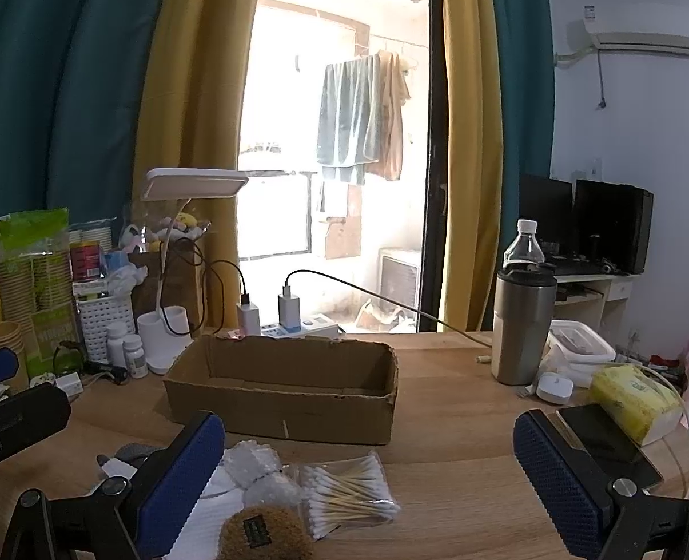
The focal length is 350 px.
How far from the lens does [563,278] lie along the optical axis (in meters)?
1.165

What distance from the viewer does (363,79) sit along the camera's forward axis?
1.655 meters

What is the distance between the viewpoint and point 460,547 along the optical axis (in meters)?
0.208

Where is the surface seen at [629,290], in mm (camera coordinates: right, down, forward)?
(1480, 22, 1402)

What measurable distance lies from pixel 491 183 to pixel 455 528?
1065 mm

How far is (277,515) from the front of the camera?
0.702 feet

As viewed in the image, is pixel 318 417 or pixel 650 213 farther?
pixel 650 213

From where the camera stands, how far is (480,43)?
36.62 inches

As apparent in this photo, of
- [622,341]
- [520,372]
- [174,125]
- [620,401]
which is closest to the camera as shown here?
[620,401]

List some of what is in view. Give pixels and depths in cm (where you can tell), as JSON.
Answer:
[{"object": "open corrugated cardboard box", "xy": [282, 386]}, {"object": "brushed-steel tumbler", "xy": [522, 330], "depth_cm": 41.8}, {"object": "white desk lamp", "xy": [190, 187], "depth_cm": 39.9}, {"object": "plastic water bottle", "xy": [525, 244]}]

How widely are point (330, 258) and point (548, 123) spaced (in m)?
1.398

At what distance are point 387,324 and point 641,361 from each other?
1.669 m

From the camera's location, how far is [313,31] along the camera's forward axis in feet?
5.495

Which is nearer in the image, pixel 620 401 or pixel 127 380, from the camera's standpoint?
pixel 620 401

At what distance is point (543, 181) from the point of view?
1.472 m

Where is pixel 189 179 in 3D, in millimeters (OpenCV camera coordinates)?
(-186, -122, 383)

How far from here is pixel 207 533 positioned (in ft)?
0.664

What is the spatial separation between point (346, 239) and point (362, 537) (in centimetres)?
179.2
